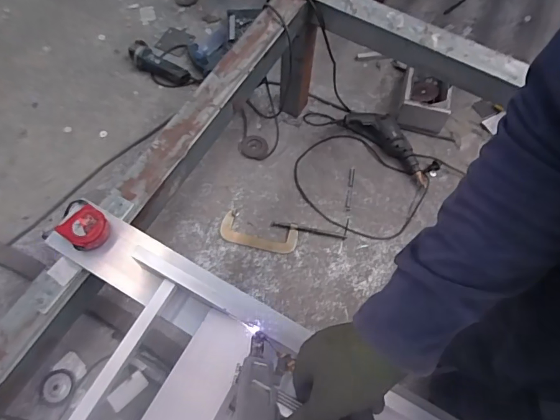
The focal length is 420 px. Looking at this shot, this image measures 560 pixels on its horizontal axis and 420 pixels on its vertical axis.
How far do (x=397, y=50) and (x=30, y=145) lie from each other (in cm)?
122.4

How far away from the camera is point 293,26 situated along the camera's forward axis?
3.557ft

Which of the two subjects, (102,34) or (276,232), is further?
(102,34)

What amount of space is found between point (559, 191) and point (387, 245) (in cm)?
100.9

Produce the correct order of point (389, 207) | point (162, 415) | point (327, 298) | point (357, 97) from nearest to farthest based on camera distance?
1. point (162, 415)
2. point (327, 298)
3. point (389, 207)
4. point (357, 97)

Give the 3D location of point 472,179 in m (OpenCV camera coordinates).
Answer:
(0.158, -0.025, 0.346)

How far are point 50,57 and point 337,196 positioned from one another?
121.1 cm

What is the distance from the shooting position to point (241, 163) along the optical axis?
143.0cm

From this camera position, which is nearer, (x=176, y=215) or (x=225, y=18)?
(x=176, y=215)

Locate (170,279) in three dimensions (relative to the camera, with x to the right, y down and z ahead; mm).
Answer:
(-166, 106, 643)

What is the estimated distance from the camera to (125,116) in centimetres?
150.7

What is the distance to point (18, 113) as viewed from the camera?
1487mm

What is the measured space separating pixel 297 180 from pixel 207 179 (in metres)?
0.295

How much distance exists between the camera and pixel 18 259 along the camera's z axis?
1.251 m

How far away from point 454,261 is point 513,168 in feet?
0.276

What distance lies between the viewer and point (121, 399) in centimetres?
107.0

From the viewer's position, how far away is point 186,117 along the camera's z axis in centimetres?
91.0

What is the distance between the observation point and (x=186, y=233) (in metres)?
1.305

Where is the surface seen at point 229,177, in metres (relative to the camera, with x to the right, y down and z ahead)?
(-0.167, -0.108, 1.405)

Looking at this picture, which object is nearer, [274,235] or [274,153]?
[274,235]

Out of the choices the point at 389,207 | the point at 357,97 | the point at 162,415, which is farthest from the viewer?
the point at 357,97

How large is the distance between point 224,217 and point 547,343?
0.996 metres

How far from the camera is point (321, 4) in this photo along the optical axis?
42.08 inches
